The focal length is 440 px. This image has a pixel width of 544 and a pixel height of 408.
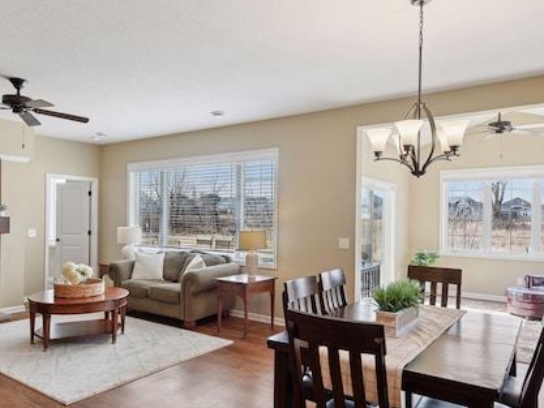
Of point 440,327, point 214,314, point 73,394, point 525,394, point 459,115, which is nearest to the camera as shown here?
point 525,394

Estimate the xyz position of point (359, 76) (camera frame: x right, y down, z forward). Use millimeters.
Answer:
(793, -1173, 4186)

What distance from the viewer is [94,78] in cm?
415

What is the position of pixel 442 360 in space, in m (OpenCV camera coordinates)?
(0.78, 0.72, 2.06)

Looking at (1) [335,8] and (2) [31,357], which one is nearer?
(1) [335,8]

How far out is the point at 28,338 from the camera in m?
4.57

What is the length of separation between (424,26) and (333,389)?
2.52m

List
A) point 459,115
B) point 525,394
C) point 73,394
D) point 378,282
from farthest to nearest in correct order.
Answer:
point 378,282 > point 459,115 > point 73,394 > point 525,394

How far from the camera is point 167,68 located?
3.91 m

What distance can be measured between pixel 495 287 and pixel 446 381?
22.0ft

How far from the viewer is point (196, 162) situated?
6.65m

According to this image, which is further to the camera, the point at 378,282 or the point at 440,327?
the point at 378,282

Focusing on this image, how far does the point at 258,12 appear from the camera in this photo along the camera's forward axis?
288 centimetres

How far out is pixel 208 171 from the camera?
21.7ft

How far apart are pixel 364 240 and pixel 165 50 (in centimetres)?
377

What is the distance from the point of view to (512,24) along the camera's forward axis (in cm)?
313

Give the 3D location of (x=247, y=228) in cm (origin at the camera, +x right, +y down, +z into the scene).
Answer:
(-36, 35, 622)

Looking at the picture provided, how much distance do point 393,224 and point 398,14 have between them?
5056mm

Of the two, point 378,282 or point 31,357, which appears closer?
point 31,357

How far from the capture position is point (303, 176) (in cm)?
560

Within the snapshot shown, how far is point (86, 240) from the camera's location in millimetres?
7588

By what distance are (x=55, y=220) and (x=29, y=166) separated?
1.65 meters

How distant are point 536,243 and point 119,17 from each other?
24.1 feet
